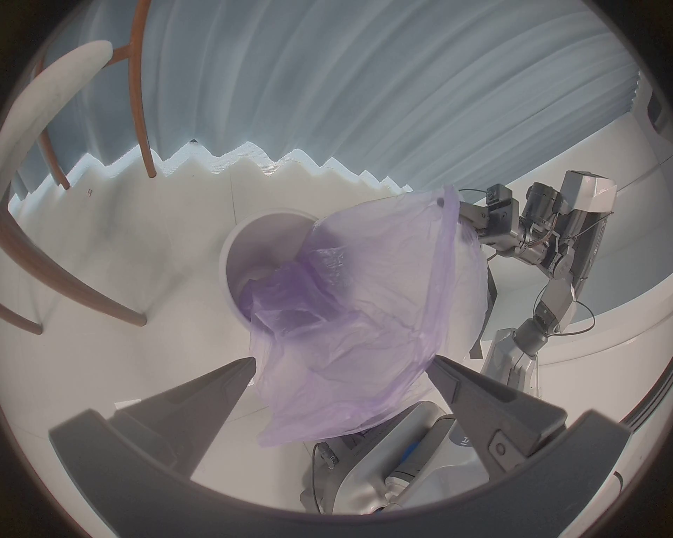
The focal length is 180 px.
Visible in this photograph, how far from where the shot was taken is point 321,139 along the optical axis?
61.6 centimetres

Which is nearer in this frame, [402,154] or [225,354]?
[225,354]

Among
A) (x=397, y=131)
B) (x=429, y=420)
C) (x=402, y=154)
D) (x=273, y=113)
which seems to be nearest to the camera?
(x=429, y=420)

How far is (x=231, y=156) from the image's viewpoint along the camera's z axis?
530 millimetres

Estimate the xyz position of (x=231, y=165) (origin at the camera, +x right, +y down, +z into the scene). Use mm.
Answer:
(-363, -363, 520)

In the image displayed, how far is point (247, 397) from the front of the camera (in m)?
0.340

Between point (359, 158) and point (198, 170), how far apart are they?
65.3 cm

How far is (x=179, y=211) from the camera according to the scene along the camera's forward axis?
1.284 feet

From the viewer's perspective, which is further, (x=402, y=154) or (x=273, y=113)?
(x=402, y=154)

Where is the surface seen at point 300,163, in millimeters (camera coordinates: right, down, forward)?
(-152, -455, 699)

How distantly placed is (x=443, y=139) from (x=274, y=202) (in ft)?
2.751

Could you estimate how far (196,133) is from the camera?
0.402 m

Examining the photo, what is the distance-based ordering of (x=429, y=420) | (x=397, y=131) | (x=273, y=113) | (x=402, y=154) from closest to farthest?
(x=429, y=420) → (x=273, y=113) → (x=397, y=131) → (x=402, y=154)

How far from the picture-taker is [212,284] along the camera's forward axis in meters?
0.394

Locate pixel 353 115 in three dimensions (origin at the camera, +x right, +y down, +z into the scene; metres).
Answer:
(0.057, -0.531, 0.503)

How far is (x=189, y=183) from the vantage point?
0.425m

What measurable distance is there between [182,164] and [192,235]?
0.279 meters

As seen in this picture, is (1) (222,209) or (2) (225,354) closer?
(2) (225,354)

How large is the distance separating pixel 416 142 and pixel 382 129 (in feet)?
0.669

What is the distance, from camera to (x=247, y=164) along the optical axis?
556 millimetres

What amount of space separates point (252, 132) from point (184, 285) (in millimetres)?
541

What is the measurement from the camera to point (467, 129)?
24.15 inches

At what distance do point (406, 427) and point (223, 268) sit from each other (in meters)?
0.478
